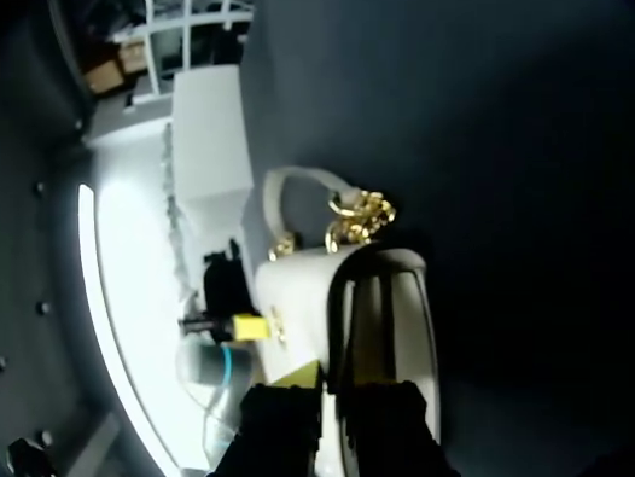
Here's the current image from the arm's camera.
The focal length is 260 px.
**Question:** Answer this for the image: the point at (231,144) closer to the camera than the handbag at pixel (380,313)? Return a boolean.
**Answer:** False

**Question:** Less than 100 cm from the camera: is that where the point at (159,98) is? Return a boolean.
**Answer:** False

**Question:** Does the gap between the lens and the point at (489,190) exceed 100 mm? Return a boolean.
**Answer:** False

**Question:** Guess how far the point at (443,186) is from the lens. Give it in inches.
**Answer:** 3.5 in.

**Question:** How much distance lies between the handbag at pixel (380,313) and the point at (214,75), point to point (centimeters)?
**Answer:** 57.1 cm.

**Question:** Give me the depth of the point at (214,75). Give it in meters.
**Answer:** 0.439 m.

